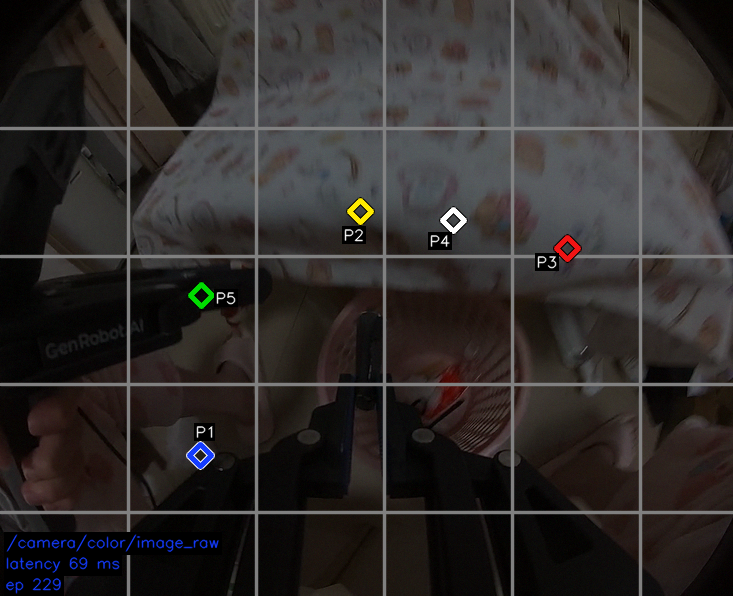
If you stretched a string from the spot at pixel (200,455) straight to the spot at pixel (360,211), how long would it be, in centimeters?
64.4

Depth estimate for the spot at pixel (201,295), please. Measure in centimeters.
9.6

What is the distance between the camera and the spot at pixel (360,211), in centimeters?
14.1

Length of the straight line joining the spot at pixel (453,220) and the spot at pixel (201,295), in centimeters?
11.6

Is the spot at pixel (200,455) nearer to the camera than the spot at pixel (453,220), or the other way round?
spot at pixel (453,220)

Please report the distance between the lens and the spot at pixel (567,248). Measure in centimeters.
11.0

